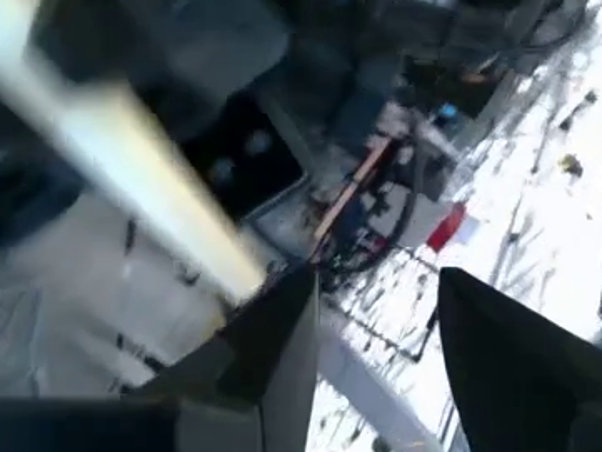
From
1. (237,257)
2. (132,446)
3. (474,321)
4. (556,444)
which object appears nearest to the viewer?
(132,446)

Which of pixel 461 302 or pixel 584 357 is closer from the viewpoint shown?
pixel 584 357

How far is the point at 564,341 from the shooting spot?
0.241 ft

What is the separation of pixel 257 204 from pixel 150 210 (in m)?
0.08

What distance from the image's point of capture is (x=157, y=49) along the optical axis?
0.13 meters

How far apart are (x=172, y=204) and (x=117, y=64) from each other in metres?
0.03

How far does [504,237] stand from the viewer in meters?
5.15

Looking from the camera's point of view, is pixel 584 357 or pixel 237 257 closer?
pixel 584 357

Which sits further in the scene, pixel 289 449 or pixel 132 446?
pixel 289 449

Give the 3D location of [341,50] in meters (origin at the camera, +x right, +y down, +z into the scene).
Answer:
(0.019, -0.083, 0.253)

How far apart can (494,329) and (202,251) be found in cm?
8.0

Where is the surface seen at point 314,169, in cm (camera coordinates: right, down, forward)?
(0.6, -2.2, 21.1)

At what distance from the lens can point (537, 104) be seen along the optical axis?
208.88 inches

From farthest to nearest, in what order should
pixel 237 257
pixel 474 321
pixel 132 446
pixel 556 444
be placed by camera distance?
pixel 237 257 → pixel 474 321 → pixel 556 444 → pixel 132 446

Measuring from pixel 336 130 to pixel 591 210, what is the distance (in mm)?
4773

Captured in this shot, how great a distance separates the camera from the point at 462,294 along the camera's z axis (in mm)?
91

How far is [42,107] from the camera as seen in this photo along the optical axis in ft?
0.39

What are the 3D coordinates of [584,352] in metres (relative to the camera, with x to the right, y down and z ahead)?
(0.037, 0.017, 0.070)

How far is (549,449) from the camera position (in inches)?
2.54

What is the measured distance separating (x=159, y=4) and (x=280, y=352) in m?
0.11

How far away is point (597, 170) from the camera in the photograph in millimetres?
4455

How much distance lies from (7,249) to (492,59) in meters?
0.34

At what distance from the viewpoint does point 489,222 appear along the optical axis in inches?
210.45
